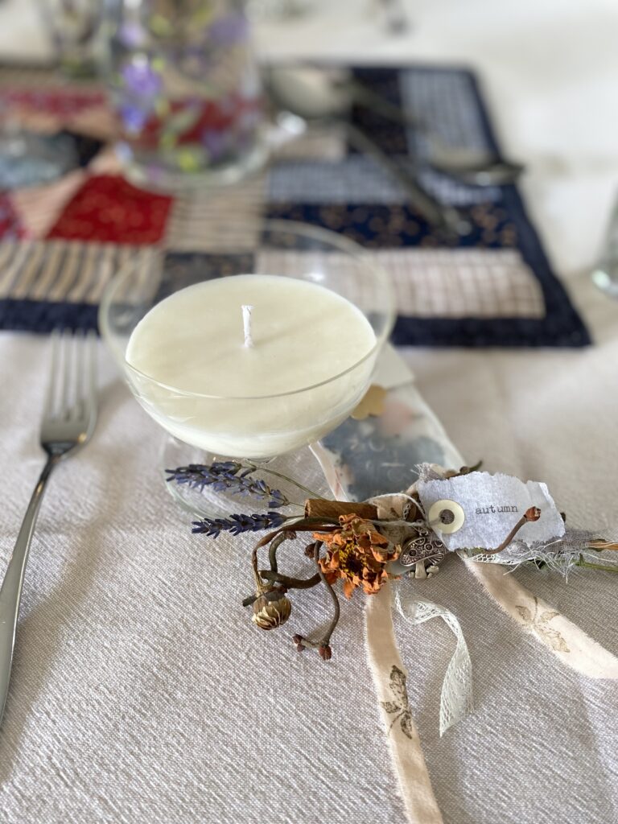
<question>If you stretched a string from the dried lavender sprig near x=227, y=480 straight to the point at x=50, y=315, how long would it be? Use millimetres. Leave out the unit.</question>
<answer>161</answer>
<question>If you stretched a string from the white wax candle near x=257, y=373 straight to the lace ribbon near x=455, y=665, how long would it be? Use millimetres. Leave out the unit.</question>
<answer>109</answer>
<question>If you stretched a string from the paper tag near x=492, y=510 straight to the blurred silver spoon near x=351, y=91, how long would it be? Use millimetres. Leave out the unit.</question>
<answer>381</answer>
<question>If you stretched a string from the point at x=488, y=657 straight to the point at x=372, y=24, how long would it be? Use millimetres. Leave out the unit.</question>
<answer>546</answer>
